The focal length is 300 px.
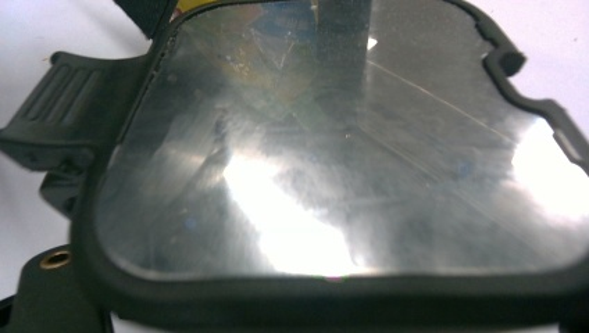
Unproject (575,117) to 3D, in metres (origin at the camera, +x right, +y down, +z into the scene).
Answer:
(0.151, -0.026, 0.161)

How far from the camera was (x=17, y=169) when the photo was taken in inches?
6.20

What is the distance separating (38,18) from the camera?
0.248 meters

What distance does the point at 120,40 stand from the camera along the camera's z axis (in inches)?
8.81

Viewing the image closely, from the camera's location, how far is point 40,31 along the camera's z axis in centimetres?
23.6

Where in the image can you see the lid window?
(332, 139)

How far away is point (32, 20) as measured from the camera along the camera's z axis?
247 millimetres

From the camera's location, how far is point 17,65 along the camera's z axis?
0.211 metres

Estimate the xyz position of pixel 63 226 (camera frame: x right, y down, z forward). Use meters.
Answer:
(-0.105, 0.028, 0.136)

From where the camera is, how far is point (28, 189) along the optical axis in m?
0.149

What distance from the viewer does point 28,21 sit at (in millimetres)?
246
